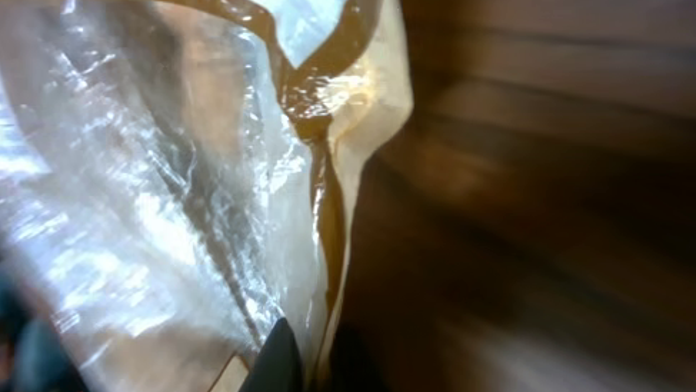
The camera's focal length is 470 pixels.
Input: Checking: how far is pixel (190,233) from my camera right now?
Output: approx. 125mm
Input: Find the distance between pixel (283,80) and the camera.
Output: approx. 92mm
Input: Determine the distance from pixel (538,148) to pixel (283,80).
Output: approx. 51mm
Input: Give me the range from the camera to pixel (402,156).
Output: approx. 81mm
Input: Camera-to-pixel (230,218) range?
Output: approx. 114mm
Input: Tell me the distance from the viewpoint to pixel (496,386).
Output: approx. 92mm
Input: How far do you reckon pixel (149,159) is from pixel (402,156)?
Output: approx. 82mm
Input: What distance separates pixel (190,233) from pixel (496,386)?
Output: approx. 83mm
